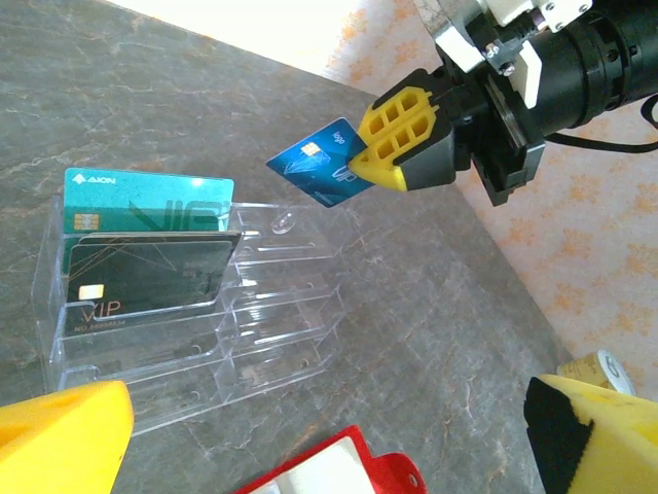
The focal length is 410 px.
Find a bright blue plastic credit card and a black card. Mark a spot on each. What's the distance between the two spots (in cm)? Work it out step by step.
Bright blue plastic credit card: at (321, 166), depth ≈ 25.7 cm
Black card: at (155, 279), depth ≈ 22.3 cm
Gap in the image plane ≈ 11.5 cm
Depth gap = 25.7 - 22.3 = 3.4 cm
Distance = √(gap in the image plane² + depth gap²) = √(11.5² + 3.4²) = 12.0 cm
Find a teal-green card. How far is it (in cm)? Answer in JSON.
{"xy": [145, 197], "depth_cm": 21.7}
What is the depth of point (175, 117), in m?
0.42
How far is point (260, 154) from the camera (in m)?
0.47
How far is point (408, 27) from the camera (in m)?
0.71
